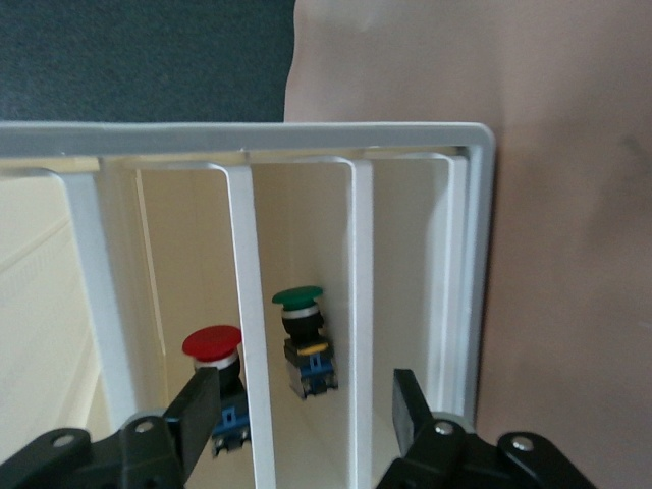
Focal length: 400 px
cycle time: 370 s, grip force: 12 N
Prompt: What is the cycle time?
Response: 370 s

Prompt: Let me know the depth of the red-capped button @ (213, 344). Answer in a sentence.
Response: It's roughly 270 millimeters from the lens.

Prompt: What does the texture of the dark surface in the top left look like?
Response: Finely speckled, like carpet

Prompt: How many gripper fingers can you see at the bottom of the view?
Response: There are two gripper fingers.

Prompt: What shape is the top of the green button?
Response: It is round, like a mushroom cap.

